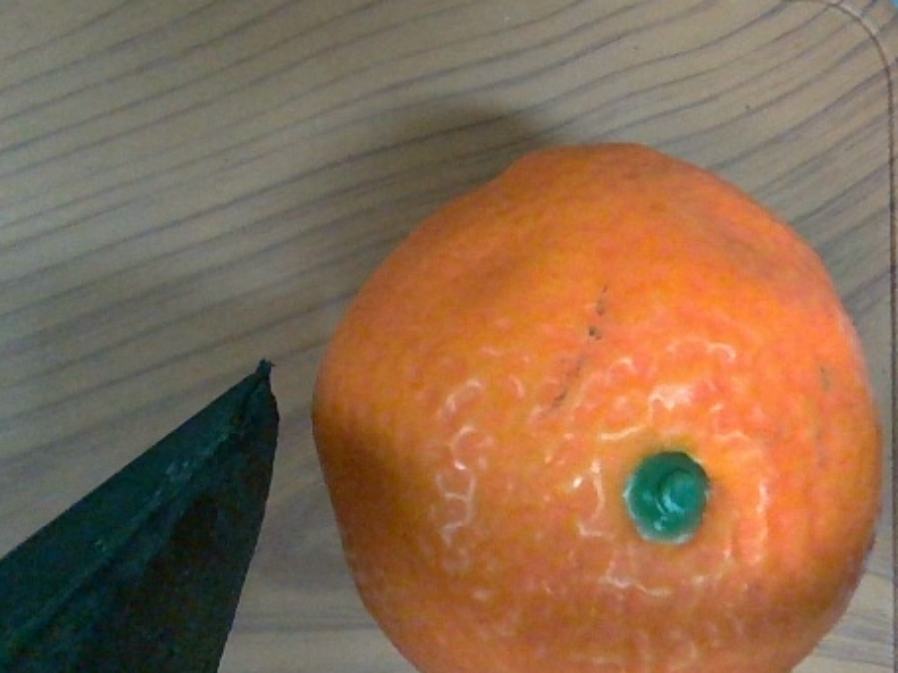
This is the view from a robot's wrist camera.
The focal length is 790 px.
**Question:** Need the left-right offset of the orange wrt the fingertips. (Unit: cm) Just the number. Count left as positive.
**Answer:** 0.5

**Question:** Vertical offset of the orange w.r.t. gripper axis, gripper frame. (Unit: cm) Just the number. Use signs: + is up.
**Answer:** 2.0

